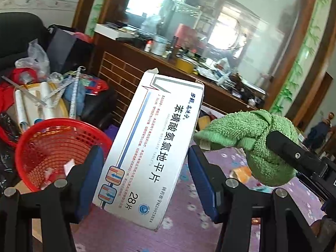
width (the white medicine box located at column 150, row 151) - 5 cm
